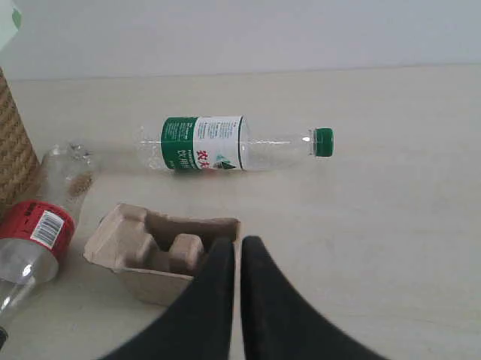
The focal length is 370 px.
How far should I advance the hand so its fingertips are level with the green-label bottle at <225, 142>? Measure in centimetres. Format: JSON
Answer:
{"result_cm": 29.0}
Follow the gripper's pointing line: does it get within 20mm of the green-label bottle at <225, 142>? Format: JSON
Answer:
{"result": false}
